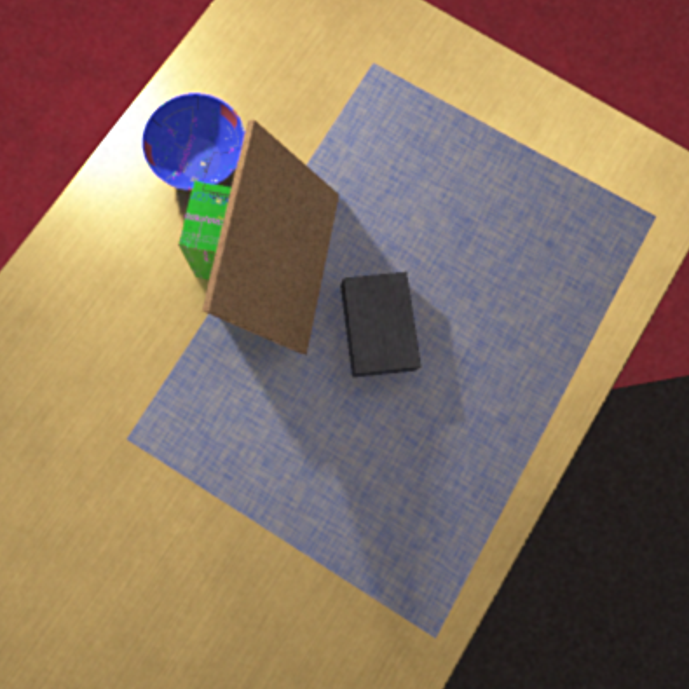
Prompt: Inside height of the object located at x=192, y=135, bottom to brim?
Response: About 3.8 centimeters

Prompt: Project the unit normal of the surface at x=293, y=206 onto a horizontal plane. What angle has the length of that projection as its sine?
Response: About 54 deg

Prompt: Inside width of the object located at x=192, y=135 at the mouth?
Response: About 9.7 centimeters

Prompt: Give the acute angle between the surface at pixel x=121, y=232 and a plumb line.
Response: About 90 deg

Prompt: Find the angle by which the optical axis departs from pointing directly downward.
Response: About 11 deg

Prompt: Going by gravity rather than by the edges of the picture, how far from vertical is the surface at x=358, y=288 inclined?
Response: About 90 deg

